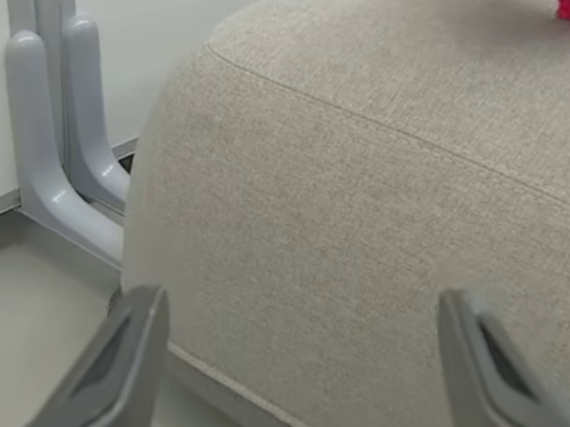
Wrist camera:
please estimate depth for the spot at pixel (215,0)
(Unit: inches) Approx. 33.0 inches
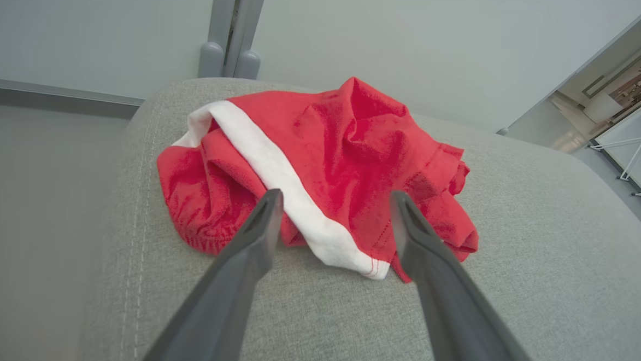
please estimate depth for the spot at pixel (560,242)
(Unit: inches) Approx. 12.6 inches
